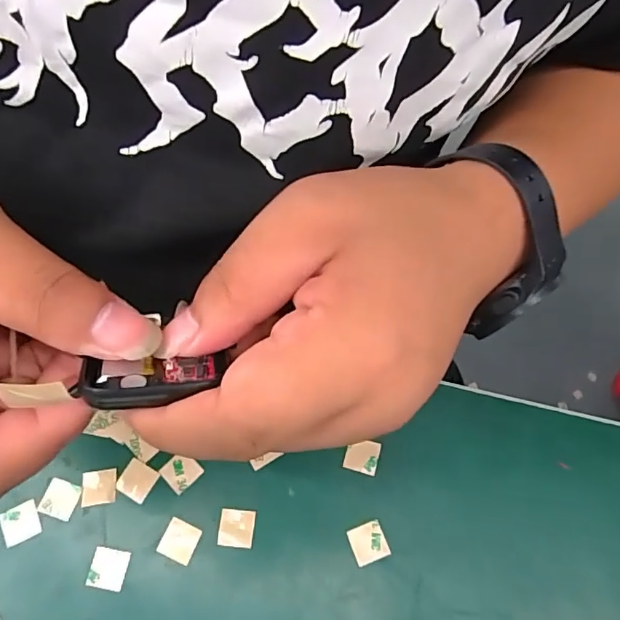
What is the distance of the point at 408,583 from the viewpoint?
22.2cm

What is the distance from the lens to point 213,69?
18.5cm

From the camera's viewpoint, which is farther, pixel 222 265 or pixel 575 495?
pixel 575 495

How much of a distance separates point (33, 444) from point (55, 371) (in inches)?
1.36

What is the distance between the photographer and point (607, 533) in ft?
0.76

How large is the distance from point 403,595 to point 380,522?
3.0 centimetres

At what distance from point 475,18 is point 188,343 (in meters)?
0.14

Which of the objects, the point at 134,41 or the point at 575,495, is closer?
the point at 134,41

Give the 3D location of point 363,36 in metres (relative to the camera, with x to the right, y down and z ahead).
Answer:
(0.018, -0.092, 0.172)

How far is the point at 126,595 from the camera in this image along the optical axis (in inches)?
8.60

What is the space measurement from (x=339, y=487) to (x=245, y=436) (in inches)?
4.64

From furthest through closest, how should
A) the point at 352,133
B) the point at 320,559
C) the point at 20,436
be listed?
the point at 320,559 > the point at 352,133 > the point at 20,436

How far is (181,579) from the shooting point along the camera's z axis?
8.72 inches

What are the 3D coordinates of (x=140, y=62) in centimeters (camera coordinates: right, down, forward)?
(-6.1, -9.0, 18.6)

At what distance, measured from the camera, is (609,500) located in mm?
237

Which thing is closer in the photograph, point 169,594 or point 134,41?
point 134,41

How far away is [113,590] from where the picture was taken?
219 millimetres

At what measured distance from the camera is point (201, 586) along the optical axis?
0.22m

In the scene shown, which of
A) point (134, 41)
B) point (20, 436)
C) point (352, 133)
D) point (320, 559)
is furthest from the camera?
point (320, 559)

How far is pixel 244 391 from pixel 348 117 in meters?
0.12

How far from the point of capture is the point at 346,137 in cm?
20.2

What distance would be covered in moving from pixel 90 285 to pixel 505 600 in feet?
0.69

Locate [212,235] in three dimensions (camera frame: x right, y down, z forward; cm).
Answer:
(-4.5, -3.4, 23.6)
